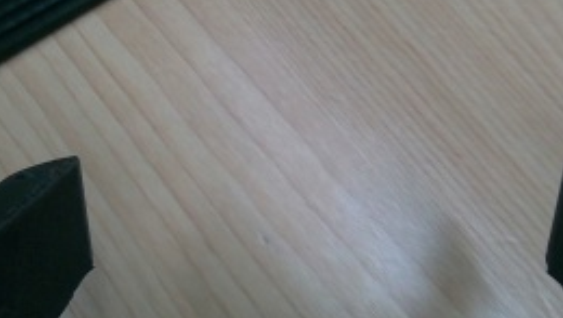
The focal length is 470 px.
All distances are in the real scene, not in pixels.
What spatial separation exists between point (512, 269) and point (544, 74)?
0.194 feet

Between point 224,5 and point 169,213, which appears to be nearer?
point 169,213

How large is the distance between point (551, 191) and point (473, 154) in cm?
2.2

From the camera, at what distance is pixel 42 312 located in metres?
0.070

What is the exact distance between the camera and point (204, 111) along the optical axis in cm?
13.2

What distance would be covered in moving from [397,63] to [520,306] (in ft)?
0.236

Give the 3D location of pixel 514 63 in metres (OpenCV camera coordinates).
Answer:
(0.069, -0.028, 0.139)

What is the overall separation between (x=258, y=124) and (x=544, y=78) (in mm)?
85

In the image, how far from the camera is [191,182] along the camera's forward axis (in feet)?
0.410

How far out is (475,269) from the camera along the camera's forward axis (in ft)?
0.392

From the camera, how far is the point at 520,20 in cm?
14.4

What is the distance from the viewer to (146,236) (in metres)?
0.120

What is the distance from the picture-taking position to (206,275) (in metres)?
0.117

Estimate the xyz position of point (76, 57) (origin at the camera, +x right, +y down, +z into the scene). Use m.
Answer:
(-0.061, -0.030, 0.137)

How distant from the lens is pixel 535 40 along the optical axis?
142 mm

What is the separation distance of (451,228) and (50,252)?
0.309 feet

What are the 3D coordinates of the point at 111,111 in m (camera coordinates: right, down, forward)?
(-0.048, -0.014, 0.131)

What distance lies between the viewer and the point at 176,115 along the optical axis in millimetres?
131

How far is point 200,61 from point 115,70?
25mm

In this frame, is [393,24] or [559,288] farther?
[393,24]

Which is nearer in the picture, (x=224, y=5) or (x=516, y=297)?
(x=516, y=297)
